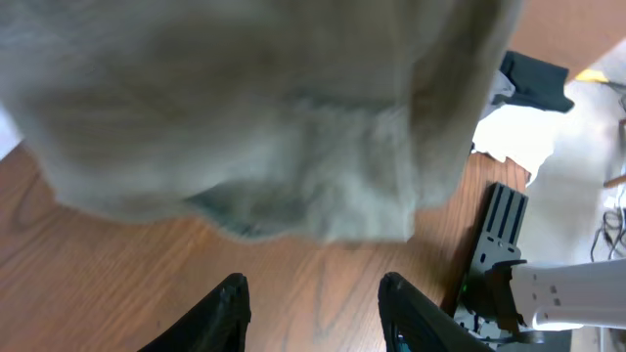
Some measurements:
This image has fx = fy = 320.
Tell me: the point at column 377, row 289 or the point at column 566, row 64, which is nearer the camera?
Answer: the point at column 377, row 289
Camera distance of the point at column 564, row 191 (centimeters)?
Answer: 141 centimeters
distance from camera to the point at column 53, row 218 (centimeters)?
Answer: 48 centimeters
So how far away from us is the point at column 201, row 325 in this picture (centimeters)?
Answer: 6 centimeters
